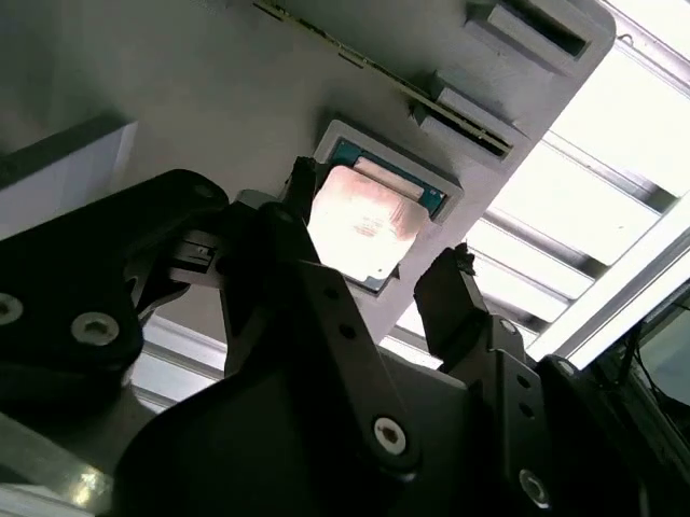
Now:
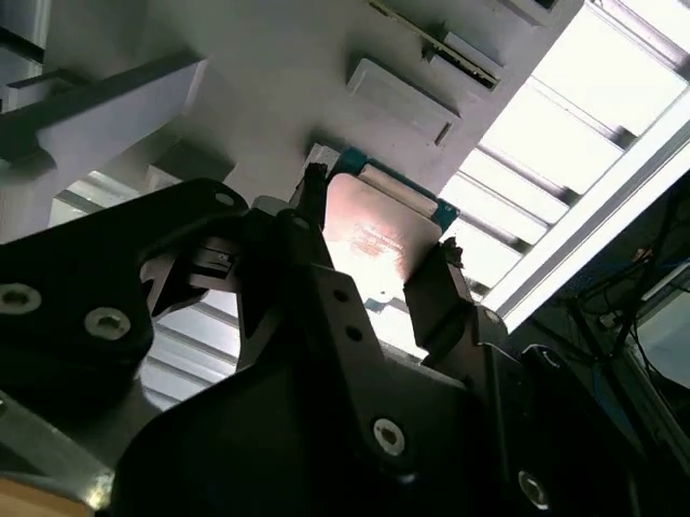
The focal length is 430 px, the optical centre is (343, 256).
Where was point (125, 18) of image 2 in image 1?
[28, 78]
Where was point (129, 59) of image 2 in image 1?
[39, 127]
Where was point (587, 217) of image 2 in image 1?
[617, 289]
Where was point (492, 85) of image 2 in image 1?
[502, 153]
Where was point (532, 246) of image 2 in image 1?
[549, 323]
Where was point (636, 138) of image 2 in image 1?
[676, 199]
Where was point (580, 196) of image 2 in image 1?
[607, 267]
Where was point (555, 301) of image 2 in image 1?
hidden
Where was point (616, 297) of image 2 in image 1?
hidden
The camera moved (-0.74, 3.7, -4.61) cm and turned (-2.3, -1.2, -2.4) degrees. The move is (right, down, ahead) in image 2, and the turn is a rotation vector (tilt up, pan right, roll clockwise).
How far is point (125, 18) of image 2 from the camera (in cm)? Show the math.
In image 1: (28, 78)
Lens distortion: small
Without the rotation = (28, 78) rotated by (2.3, 1.2, 2.4) degrees = (44, 47)
Parallax in x = 44 - 125 = -81 px
Pixels from centre = 44 - 343 = -299 px
Depth = (focal length × move right - pixels from centre × move ahead) / parallax = (430 × (-0.74) - (-299) × (-4.61)) / (-81) = (-318.2 - 1378.39) / (-81) = -1696.59 / (-81) = 20.9 cm
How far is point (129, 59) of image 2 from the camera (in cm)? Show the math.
In image 1: (39, 127)
Lens distortion: small
Without the rotation = (39, 127) rotated by (2.3, 1.2, 2.4) degrees = (54, 97)
Parallax in x = 54 - 129 = -75 px
Pixels from centre = 54 - 343 = -289 px
Depth = (focal length × move right - pixels from centre × move ahead) / parallax = (430 × (-0.74) - (-289) × (-4.61)) / (-75) = (-318.2 - 1332.29) / (-75) = -1650.49 / (-75) = 22.0 cm
